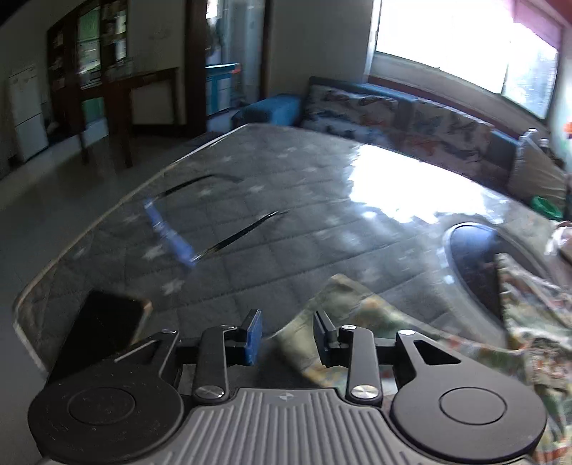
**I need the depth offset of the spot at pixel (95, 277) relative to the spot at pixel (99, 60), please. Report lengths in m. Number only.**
-1.78

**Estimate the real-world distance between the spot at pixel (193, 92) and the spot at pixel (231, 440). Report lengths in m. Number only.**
2.84

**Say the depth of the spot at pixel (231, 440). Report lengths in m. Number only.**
0.04

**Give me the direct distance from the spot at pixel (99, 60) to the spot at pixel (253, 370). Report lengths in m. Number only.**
3.86

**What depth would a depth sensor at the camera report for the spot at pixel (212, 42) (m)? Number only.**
2.89

